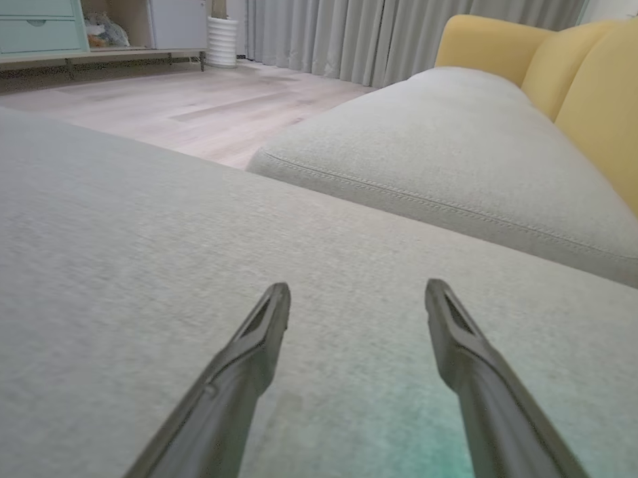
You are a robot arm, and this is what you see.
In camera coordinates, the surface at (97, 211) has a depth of 19 cm.
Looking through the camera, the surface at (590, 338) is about 14 cm away.
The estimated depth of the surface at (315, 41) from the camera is 346 cm.
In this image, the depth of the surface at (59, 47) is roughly 190 cm.
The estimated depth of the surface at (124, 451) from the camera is 9 cm.
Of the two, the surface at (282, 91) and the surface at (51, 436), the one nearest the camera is the surface at (51, 436).
